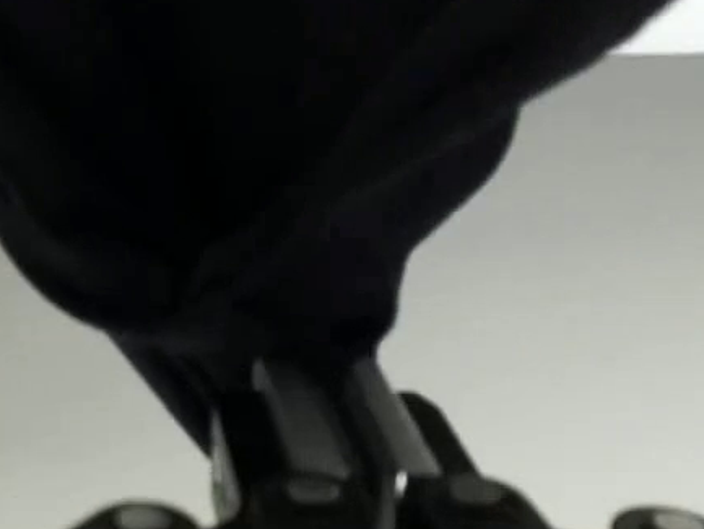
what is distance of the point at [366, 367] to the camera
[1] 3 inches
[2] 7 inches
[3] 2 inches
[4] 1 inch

2

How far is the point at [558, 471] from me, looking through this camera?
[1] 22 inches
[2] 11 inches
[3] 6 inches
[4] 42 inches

4

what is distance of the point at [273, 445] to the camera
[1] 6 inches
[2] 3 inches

1

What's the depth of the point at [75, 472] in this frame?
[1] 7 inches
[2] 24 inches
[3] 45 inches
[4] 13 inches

3

